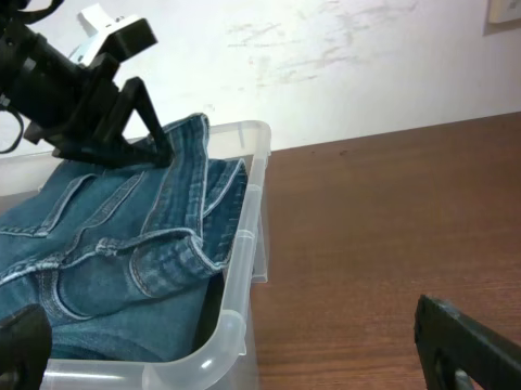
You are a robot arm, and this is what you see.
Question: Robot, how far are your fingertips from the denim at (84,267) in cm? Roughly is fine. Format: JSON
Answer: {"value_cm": 15}

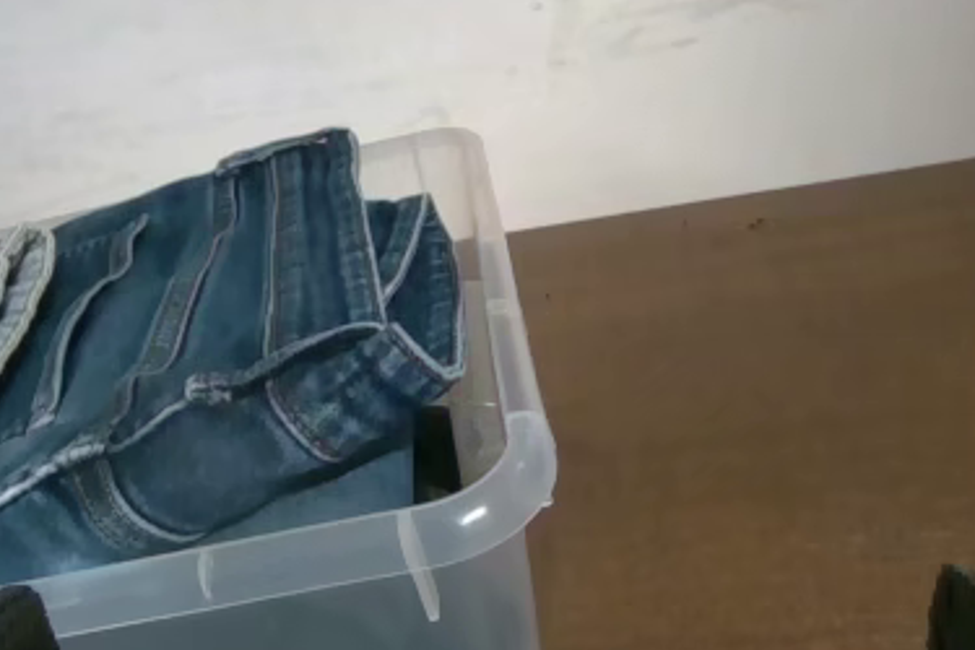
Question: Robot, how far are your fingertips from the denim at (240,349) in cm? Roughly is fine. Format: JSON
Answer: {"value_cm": 18}

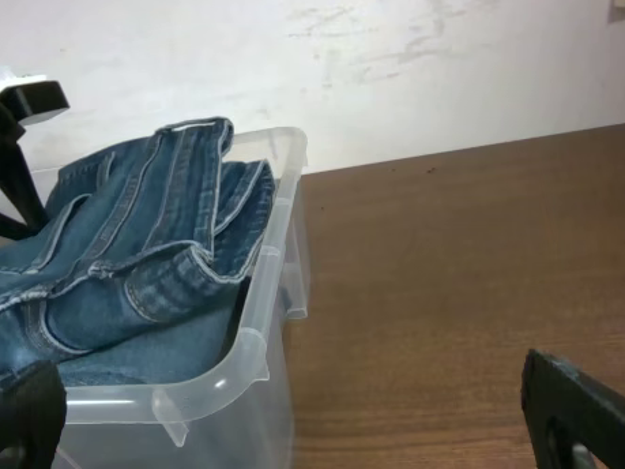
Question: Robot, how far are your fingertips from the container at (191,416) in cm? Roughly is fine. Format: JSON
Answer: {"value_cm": 7}

